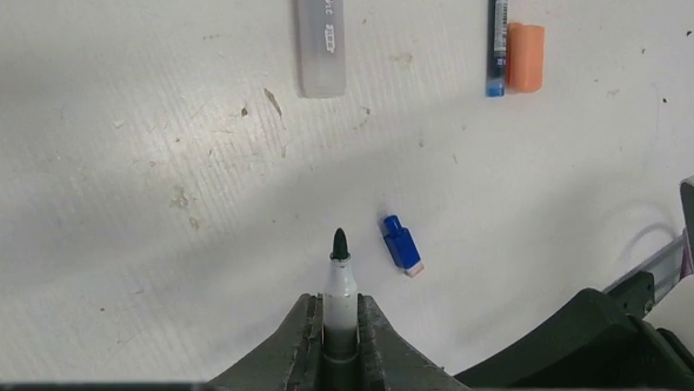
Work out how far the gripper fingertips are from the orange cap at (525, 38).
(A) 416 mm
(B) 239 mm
(B) 239 mm
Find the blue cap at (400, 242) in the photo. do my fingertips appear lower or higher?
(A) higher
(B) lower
(B) lower
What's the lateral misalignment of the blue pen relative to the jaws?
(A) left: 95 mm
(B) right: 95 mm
(B) right: 95 mm
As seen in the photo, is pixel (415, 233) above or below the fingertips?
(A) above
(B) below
(A) above
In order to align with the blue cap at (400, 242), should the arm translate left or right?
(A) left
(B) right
(B) right
